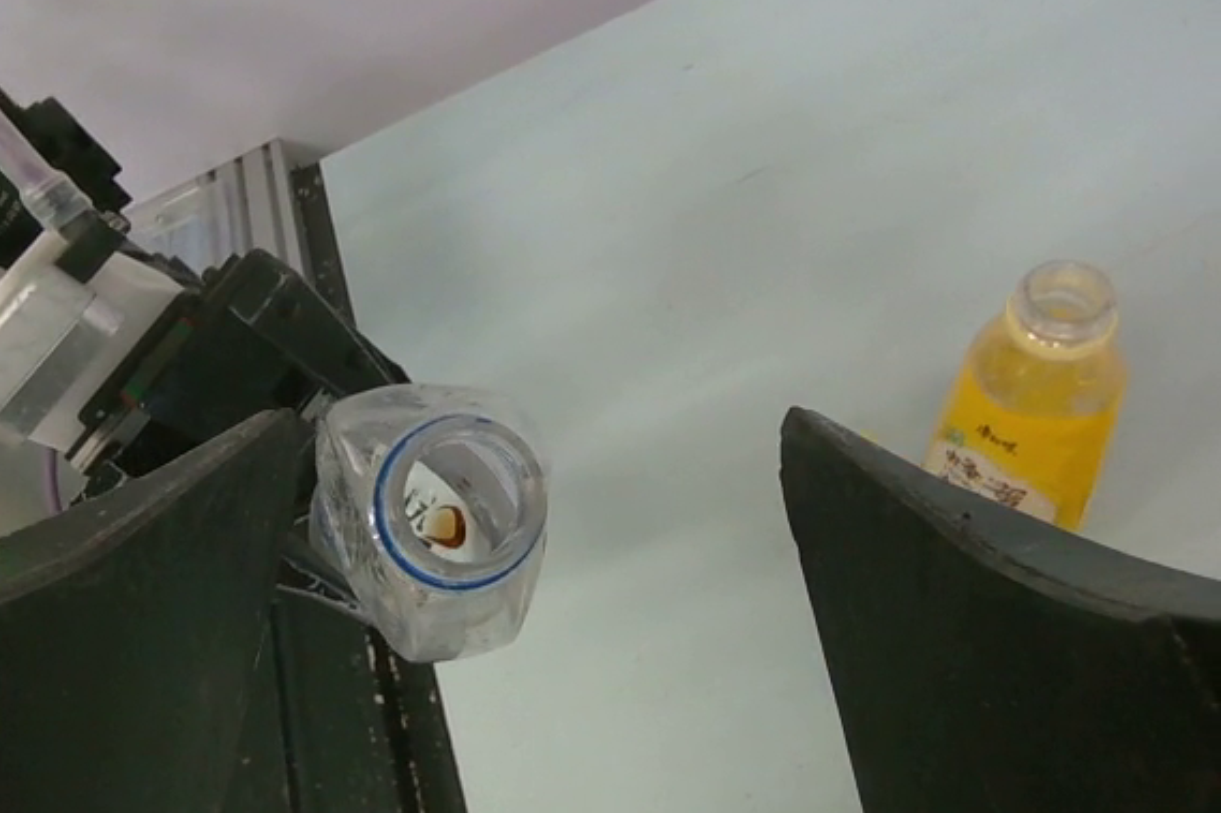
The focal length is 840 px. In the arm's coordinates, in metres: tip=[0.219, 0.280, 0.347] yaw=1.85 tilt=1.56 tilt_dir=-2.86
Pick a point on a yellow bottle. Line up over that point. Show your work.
Yellow bottle: at (1022, 434)
Where the gripper would land: (733, 781)
Gap right in the picture ≈ 0.128 m
Gap up in the picture ≈ 0.073 m
Picture right, in the arm's axes = (cos(yaw), sin(yaw)) = (cos(1.85), sin(1.85)) = (-0.276, 0.961)
Picture up, in the arm's axes = (-sin(yaw), cos(yaw)) = (-0.961, -0.276)
Move = gap right × picture right + gap up × picture up = 0.128 × (-0.276, 0.961) + 0.073 × (-0.961, -0.276) = (-0.105, 0.103) m
Goal = tip + move = (0.219, 0.280) + (-0.105, 0.103) = (0.114, 0.383) m
Distance to move = √((-0.105)² + 0.103²) = 0.147 m
Already lined up (within 0.02 m)? 0.147 ≥ 0.02, so no
